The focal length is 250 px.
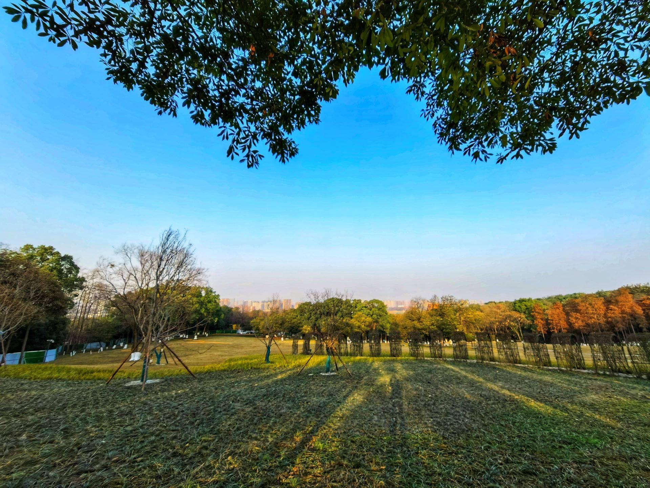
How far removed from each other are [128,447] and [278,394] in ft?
13.9

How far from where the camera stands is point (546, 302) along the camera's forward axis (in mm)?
50656

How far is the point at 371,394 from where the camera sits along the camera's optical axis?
7.66 meters

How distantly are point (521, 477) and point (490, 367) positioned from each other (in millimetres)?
13973

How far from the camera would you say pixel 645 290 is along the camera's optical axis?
34.7m

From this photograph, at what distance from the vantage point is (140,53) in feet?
10.3

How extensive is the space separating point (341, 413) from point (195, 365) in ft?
36.4

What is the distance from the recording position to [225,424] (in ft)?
15.7

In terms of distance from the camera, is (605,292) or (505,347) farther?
(605,292)

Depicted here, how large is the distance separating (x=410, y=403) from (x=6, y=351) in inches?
965

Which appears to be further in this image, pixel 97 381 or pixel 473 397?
pixel 97 381

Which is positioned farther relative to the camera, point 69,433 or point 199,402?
point 199,402

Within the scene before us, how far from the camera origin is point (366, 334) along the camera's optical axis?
1490 inches

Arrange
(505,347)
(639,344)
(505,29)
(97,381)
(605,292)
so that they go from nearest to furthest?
(505,29), (97,381), (639,344), (505,347), (605,292)

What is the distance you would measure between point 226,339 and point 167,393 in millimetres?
38536

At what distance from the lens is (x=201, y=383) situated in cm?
923

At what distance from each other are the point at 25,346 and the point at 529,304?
67.6 m

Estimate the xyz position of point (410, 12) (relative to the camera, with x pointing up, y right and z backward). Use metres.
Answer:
(2.05, 0.76, -2.24)

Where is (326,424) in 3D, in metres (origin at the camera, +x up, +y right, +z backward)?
(-3.53, 0.04, -4.95)

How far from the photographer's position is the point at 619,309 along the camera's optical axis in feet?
105

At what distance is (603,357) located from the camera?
12.5 metres

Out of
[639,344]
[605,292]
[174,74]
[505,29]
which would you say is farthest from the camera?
[605,292]

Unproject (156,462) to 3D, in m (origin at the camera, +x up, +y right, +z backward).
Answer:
(-2.87, -2.22, -3.33)
